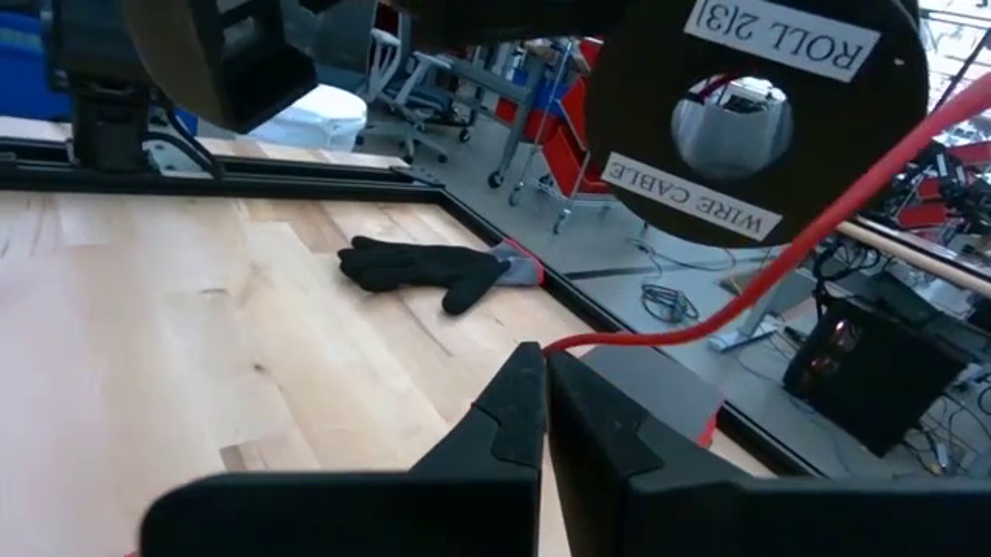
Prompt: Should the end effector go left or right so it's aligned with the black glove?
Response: left

